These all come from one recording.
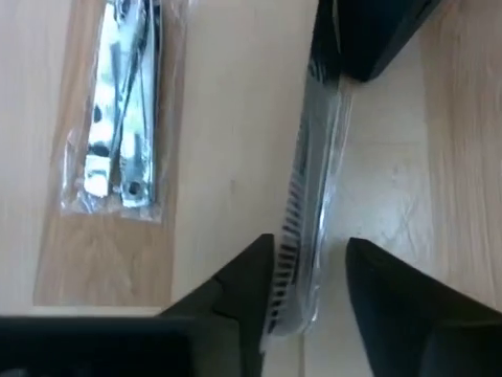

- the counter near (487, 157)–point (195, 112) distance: 103 millimeters.
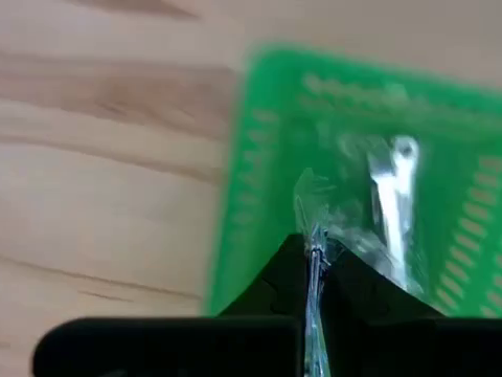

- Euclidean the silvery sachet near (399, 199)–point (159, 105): 121 millimeters.
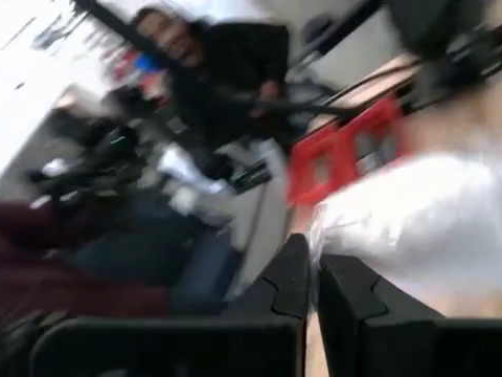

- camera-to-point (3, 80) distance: 4202 millimeters.
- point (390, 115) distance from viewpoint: 553 millimeters.
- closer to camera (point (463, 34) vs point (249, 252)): Point (463, 34).
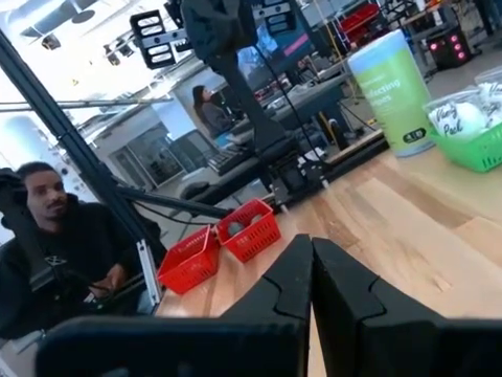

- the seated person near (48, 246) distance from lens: 854 millimeters.
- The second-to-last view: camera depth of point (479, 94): 476 millimeters.
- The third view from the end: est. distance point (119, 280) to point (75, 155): 65 millimeters.
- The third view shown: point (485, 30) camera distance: 477 millimeters.
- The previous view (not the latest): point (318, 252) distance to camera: 91 millimeters.
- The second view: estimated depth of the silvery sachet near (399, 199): 157 millimeters.
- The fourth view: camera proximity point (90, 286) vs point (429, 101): Point (429, 101).
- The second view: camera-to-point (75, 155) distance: 167 millimeters.
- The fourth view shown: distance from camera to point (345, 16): 3857 millimeters.
